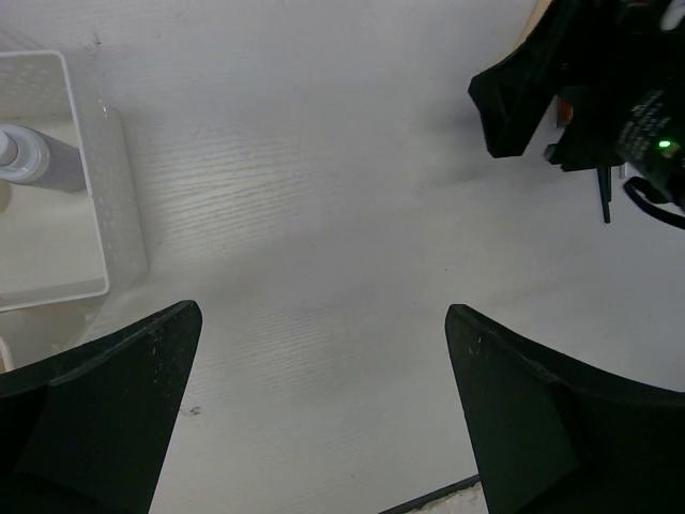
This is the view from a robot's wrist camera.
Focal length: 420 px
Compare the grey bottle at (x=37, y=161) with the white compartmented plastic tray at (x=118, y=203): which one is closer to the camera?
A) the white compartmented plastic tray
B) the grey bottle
B) the grey bottle
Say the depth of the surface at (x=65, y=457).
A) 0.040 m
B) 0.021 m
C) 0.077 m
C) 0.077 m
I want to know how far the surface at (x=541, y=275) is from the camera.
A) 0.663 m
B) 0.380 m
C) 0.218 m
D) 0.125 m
B) 0.380 m
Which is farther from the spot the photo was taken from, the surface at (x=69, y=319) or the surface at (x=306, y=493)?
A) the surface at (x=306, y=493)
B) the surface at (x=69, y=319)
A) the surface at (x=306, y=493)
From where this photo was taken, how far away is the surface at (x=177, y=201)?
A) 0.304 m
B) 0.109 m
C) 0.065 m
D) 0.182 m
A) 0.304 m
